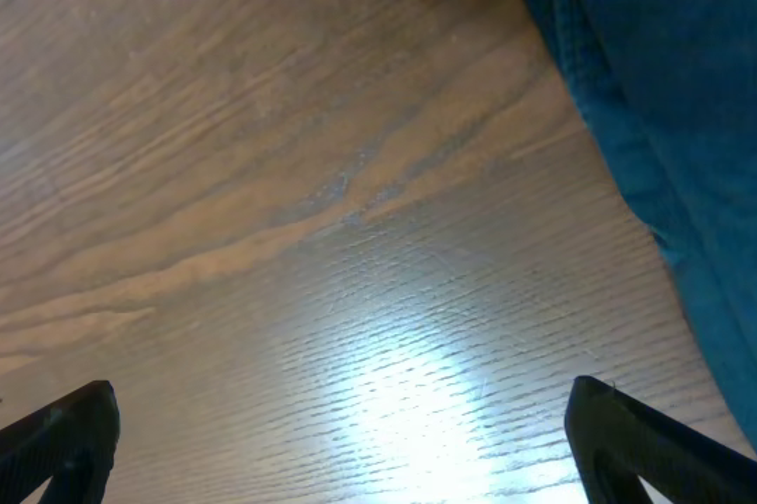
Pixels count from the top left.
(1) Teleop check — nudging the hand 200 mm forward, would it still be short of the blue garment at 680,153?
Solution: No
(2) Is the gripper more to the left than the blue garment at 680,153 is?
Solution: Yes
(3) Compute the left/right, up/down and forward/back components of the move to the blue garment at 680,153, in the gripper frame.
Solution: Right: 135 mm; up: 31 mm; forward: 108 mm
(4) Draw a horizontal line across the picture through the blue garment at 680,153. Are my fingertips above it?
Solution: No
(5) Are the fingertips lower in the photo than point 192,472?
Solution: No
